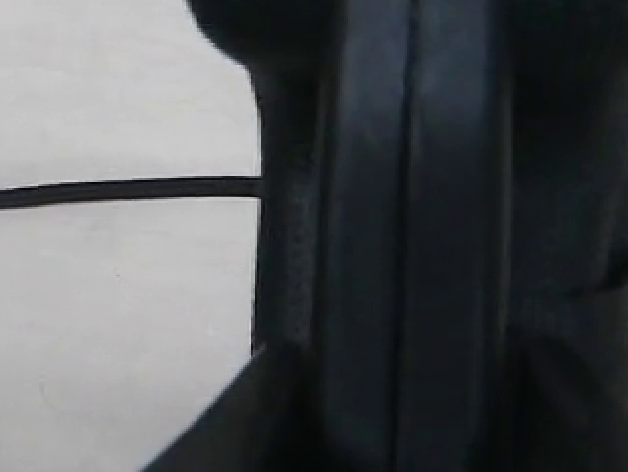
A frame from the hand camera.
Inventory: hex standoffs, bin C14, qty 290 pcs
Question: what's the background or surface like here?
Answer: plain, pale whitish surface

Question: The spot at 364,255 is how far from the camera? (Unit: millimeters) Format: JSON
Answer: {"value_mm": 105}

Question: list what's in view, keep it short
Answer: large black object, thin dark cable-like strip

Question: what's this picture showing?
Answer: A blurry close-up of a large black object with a vertical seam, with a thin dark cable-like strip running to the left over a pale background.

Question: Along the viewing direction, how far away is the spot at 164,192? (Unit: millimeters) Format: JSON
Answer: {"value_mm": 344}

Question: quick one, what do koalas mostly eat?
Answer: Koalas mostly eat eucalyptus leaves.

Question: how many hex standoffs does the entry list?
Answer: The entry lists 290 pcs of hex standoffs.

